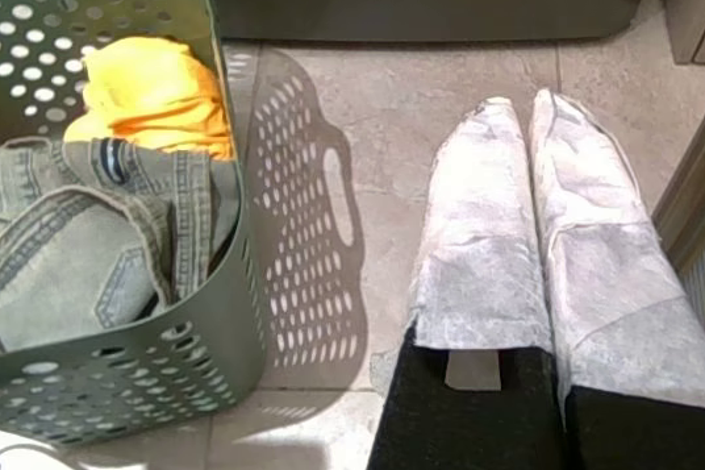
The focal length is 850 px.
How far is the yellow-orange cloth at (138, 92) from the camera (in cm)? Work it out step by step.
Real size ≈ 12.2 cm
Opposite edges: (86, 86), (221, 102)
Size in pixels = √((221 − 86)² + (102 − 86)²) = 136 px
Depth = focal length × real size ÷ size in pixels = 850 × 12.2 ÷ 136 = 76.2 cm
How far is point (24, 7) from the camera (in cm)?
73.2
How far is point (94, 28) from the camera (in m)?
0.768
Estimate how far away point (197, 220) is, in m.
0.689
